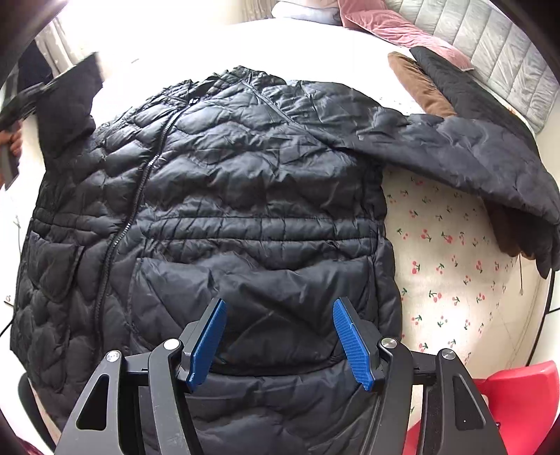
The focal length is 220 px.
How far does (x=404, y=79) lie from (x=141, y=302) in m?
0.684

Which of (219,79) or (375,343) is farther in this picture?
(219,79)

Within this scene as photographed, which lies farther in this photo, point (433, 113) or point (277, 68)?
point (277, 68)

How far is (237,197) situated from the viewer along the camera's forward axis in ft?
0.707

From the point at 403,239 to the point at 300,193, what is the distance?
13.7 centimetres

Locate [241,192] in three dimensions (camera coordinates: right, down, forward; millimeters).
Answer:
(-39, -53, 217)

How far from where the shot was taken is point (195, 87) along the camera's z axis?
347 millimetres

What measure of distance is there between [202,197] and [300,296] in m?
0.147

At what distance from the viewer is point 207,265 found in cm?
18.8

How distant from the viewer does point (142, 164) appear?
258 millimetres

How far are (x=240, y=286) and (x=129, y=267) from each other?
142mm

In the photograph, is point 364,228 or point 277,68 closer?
point 364,228

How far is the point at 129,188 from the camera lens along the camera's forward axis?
0.247 meters

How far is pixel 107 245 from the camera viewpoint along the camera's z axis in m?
0.216

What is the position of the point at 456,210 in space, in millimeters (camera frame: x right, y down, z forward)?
(269, -51, 243)

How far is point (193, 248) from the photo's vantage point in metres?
0.197

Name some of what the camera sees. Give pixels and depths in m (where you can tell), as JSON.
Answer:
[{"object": "jacket", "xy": [245, 196], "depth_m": 0.214}, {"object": "cherry-print sheet", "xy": [441, 266], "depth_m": 0.213}, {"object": "red chair", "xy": [508, 403]}]

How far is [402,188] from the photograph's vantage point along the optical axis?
26.0cm
